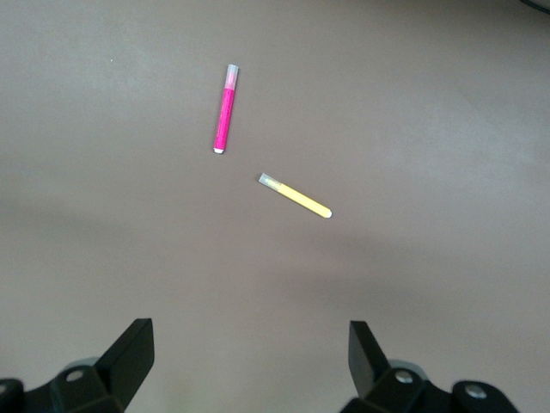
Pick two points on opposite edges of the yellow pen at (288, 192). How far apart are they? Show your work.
Physical span ≈ 13.3 cm
Edges: (261, 177), (331, 215)
Apparent span = √((331 − 261)² + (215 − 177)²) = 80 px
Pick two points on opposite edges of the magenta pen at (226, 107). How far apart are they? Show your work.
Physical span ≈ 13.6 cm
Edges: (218, 153), (234, 64)
Apparent span = √((234 − 218)² + (153 − 64)²) = 90 px
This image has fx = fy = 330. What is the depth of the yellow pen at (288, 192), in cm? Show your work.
Distance from the camera = focal length × physical span / apparent span = 330 × 13.3 / 80 = 54.9 cm
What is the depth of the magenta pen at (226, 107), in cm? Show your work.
Distance from the camera = focal length × physical span / apparent span = 330 × 13.6 / 90 = 49.9 cm
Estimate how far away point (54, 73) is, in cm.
49.3
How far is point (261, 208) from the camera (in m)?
0.552
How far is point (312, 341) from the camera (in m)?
0.607
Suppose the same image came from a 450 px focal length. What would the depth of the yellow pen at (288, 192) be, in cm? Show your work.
Distance from the camera = focal length × physical span / apparent span = 450 × 13.3 / 80 = 74.8 cm
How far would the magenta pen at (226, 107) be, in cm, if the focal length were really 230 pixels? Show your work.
Distance from the camera = focal length × physical span / apparent span = 230 × 13.6 / 90 = 34.8 cm
